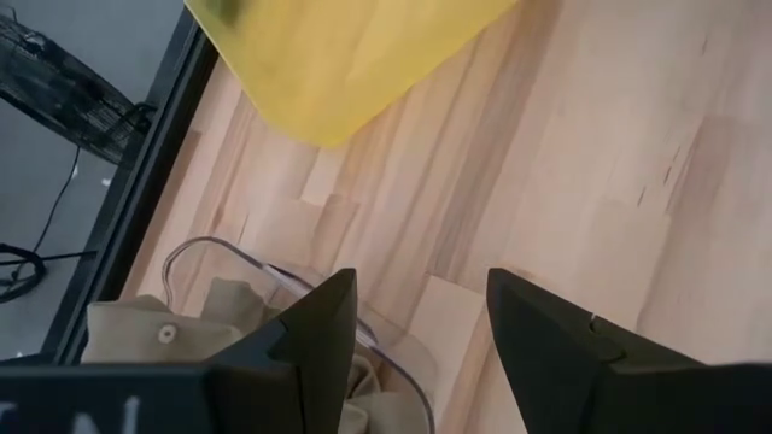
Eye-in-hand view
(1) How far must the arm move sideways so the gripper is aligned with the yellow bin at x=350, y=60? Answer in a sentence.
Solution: Relative to the jaws, the side-to-side position of the yellow bin at x=350, y=60 is 4.3 cm to the left.
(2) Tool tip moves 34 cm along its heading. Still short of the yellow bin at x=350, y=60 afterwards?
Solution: Nope.
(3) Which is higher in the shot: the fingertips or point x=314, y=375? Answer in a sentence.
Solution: The fingertips are higher in the shot.
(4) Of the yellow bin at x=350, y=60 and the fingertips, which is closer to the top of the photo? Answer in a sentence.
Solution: The yellow bin at x=350, y=60 is nearer the top of the photo than the fingertips.
